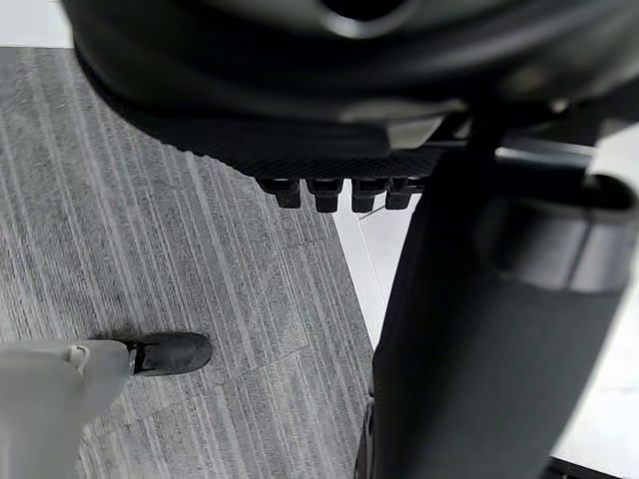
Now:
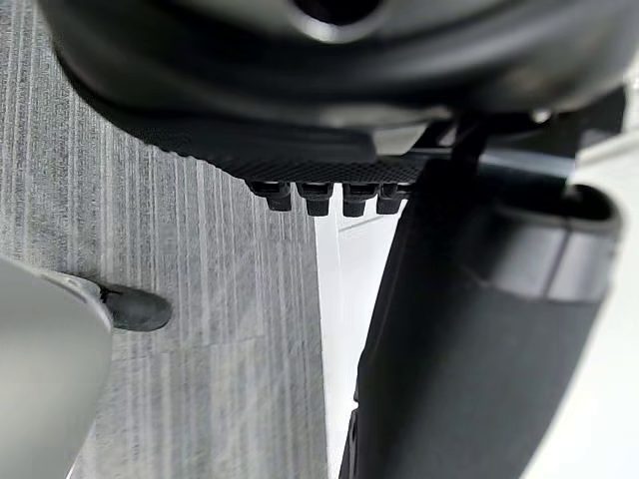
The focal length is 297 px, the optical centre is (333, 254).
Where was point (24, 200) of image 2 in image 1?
[39, 274]
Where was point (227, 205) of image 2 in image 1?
[238, 222]
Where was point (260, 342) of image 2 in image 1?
[306, 352]
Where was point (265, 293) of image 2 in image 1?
[299, 302]
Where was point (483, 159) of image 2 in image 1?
moved
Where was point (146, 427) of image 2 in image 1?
[217, 461]
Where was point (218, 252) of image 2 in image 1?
[241, 274]
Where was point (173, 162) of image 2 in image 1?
[172, 193]
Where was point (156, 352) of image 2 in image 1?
[208, 388]
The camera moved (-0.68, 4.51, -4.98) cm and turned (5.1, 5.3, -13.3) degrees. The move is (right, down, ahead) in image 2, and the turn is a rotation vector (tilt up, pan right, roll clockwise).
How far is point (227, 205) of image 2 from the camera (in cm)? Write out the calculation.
In image 1: (238, 222)
Lens distortion: small
Corrected for the turn = (238, 222) rotated by (-5.1, -5.3, 13.3) degrees = (215, 223)
Shift in y = 223 - 205 = 18 px
Pixels from centre = 223 - 254 = -31 px
Depth = (focal length × move down - pixels from centre × move ahead) / shift = (297 × 4.51 - (-31) × (-4.98)) / 18 = (1339.47 - 154.38) / 18 = 1185.09 / 18 = 65.8 cm
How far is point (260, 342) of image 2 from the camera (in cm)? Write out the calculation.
In image 1: (306, 352)
Lens distortion: small
Corrected for the turn = (306, 352) rotated by (-5.1, -5.3, 13.3) degrees = (251, 371)
Shift in y = 371 - 342 = 29 px
Pixels from centre = 371 - 254 = 117 px
Depth = (focal length × move down - pixels from centre × move ahead) / shift = (297 × 4.51 - 117 × (-4.98)) / 29 = (1339.47 - (-582.66)) / 29 = 1922.13 / 29 = 66.3 cm
